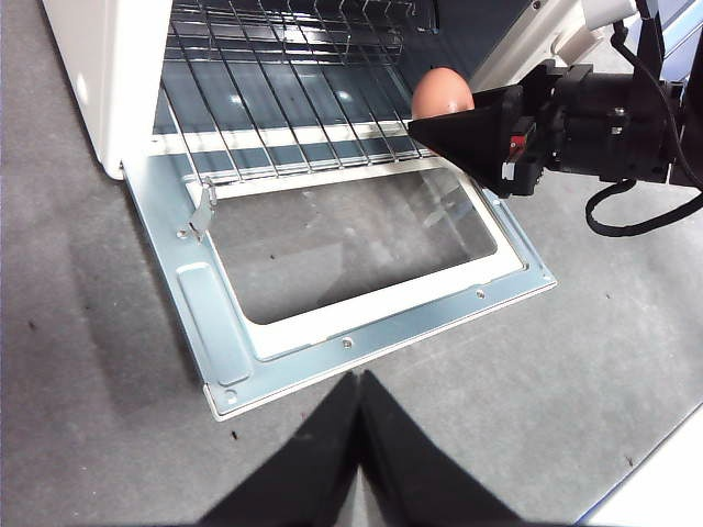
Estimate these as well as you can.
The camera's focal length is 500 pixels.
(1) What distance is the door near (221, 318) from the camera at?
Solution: About 10.7 inches.
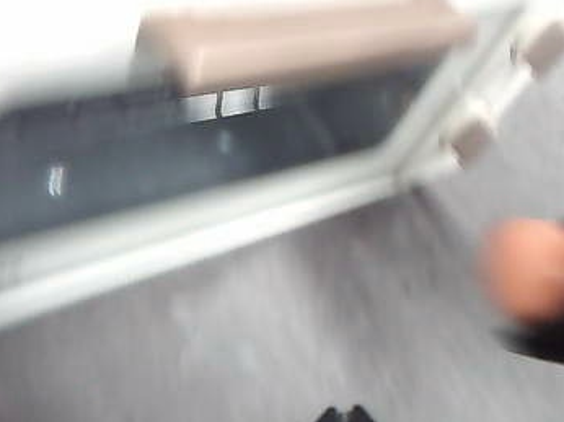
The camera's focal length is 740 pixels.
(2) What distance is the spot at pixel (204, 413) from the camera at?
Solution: About 14.3 inches.
